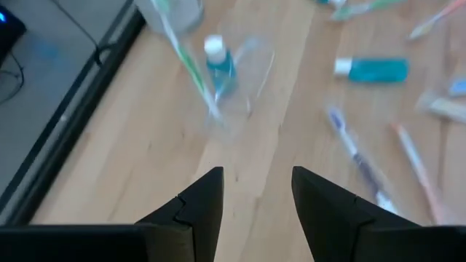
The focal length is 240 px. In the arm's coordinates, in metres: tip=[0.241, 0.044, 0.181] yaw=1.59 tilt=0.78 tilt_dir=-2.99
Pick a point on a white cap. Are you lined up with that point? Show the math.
White cap: pixel (214, 44)
Where the gripper would land if lowered vertically: (265, 213)
Gap right in the picture ~ -0.046 m
Gap up in the picture ~ 0.176 m
Picture right, in the arm's axes = (cos(yaw), sin(yaw)) = (cos(1.59), sin(1.59)) = (-0.019, 1.000)
Picture up, in the arm's axes = (-sin(yaw), cos(yaw)) = (-1.000, -0.019)
Move = gap right * picture right + gap up * picture up = -0.046 * (-0.019, 1.000) + 0.176 * (-1.000, -0.019) = (-0.175, -0.049) m
Goal = tip + move = (0.241, 0.044) + (-0.175, -0.049) = (0.066, -0.005) m
Distance to move = sqrt((-0.175)**2 + (-0.049)**2) = 0.182 m
Lined up (within 0.02 m)? 0.182 >= 0.02, so no
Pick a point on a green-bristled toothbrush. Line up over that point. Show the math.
Green-bristled toothbrush: pixel (352, 10)
Where the gripper would land if lowered vertically: (265, 213)
Gap right in the picture ~ 0.152 m
Gap up in the picture ~ 0.297 m
Picture right, in the arm's axes = (cos(yaw), sin(yaw)) = (cos(1.59), sin(1.59)) = (-0.019, 1.000)
Picture up, in the arm's axes = (-sin(yaw), cos(yaw)) = (-1.000, -0.019)
Move = gap right * picture right + gap up * picture up = 0.152 * (-0.019, 1.000) + 0.297 * (-1.000, -0.019) = (-0.300, 0.146) m
Goal = tip + move = (0.241, 0.044) + (-0.300, 0.146) = (-0.059, 0.190) m
Distance to move = sqrt((-0.300)**2 + 0.146**2) = 0.334 m
Lined up already (within 0.02 m)? 0.334 >= 0.02, so no
